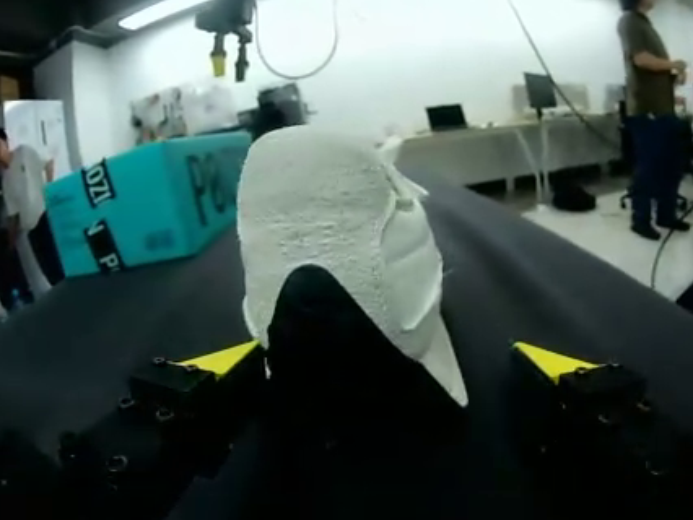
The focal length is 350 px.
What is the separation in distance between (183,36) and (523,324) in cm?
382.3

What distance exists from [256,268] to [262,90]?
118.29 inches

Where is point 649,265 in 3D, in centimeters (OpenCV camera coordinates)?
(165.2, 9.6, 135.1)

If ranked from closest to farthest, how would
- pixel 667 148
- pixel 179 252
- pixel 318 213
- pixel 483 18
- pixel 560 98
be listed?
pixel 318 213 → pixel 179 252 → pixel 667 148 → pixel 483 18 → pixel 560 98

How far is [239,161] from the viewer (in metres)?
0.645

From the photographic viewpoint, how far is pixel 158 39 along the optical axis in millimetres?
2665

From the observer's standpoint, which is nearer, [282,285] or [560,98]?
[282,285]

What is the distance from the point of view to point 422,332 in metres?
0.113

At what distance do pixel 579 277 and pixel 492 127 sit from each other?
269.7 centimetres

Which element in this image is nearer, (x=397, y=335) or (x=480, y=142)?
(x=397, y=335)

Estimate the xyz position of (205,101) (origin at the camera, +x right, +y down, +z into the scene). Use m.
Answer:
(-1.313, -1.370, 2.679)

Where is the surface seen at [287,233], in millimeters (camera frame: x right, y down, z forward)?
(-17, -7, 98)

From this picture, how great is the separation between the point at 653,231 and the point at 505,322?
7.709 ft

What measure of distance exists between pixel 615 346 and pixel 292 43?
3373 mm

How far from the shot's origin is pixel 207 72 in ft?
9.231

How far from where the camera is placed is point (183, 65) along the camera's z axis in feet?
9.108

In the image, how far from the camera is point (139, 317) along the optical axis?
10.93 inches

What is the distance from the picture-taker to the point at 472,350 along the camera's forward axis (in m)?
0.168

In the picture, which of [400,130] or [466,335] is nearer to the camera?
[466,335]

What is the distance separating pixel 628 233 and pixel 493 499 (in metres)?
2.515

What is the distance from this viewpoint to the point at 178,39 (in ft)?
8.791

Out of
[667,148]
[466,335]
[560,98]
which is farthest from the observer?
[560,98]

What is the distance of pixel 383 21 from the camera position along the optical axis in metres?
2.654
